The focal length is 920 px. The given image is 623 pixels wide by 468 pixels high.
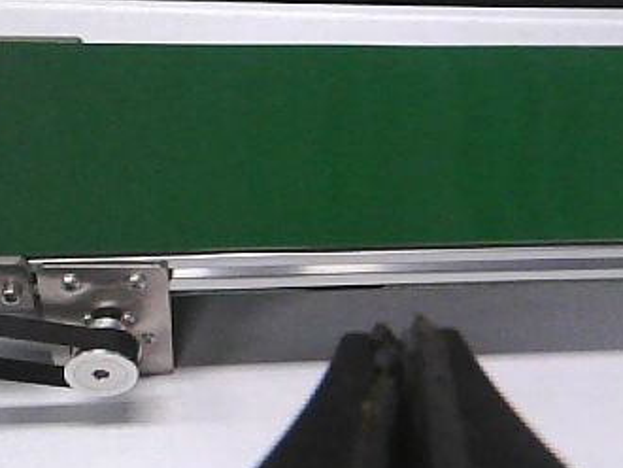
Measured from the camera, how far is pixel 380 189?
0.40m

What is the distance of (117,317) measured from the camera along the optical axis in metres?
0.39

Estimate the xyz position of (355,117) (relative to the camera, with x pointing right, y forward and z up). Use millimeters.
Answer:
(21, 438, 55)

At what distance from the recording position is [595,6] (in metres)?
0.66

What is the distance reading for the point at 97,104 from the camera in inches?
17.33

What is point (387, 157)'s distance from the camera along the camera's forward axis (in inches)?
16.46

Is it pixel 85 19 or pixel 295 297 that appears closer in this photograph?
pixel 295 297

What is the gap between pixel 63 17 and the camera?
61.7 cm

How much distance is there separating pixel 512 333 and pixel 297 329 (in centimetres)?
10.1

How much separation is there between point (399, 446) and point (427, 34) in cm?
53.8

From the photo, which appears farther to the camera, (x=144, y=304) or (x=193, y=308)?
(x=193, y=308)

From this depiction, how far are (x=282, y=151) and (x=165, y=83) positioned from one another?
0.08m

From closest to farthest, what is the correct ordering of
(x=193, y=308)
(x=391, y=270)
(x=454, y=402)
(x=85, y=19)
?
(x=454, y=402), (x=391, y=270), (x=193, y=308), (x=85, y=19)

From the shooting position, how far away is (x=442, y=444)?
0.294ft

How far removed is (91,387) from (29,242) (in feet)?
0.20

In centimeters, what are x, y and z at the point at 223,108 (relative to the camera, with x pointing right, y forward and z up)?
(-4.1, 44.0, 5.9)

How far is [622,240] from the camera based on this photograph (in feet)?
1.25

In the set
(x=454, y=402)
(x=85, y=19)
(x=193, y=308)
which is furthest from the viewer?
(x=85, y=19)

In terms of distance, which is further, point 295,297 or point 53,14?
point 53,14

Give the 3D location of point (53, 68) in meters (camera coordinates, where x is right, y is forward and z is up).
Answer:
(-0.124, 0.460, 0.081)

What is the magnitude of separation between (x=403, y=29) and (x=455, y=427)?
55.6 centimetres

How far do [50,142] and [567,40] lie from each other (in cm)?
36.2

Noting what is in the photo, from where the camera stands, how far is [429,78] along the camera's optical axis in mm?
464
